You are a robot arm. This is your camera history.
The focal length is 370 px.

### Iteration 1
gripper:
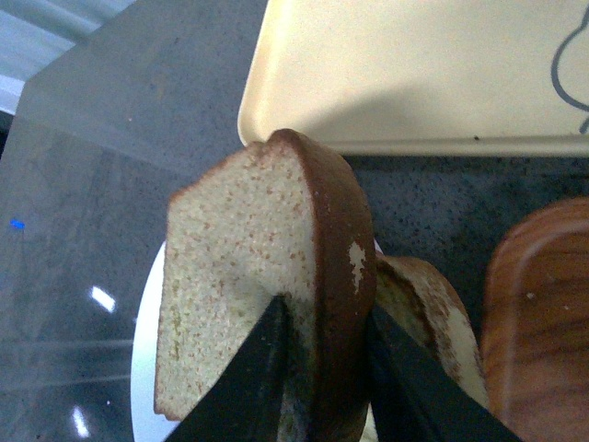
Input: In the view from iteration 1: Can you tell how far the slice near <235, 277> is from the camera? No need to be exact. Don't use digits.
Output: Four inches.

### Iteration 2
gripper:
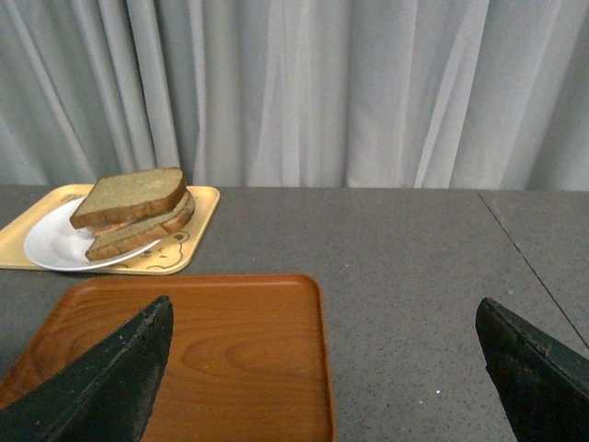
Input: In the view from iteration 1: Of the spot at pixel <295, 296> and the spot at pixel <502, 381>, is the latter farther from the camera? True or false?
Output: True.
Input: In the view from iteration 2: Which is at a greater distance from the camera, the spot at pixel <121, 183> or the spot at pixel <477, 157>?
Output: The spot at pixel <477, 157>.
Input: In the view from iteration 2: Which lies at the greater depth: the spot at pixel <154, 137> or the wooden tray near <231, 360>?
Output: The spot at pixel <154, 137>.
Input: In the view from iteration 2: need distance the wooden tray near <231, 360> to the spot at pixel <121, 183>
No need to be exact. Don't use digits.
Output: Twelve inches.
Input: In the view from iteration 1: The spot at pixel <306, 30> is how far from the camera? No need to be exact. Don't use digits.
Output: Ten inches.
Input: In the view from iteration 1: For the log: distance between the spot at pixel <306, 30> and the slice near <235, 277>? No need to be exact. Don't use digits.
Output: Eight inches.
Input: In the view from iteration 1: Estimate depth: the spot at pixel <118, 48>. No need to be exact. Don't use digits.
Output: Twenty inches.
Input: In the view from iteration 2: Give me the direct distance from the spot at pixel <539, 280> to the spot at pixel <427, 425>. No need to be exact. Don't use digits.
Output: Eleven inches.
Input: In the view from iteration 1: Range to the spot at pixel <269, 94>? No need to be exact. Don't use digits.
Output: Ten inches.
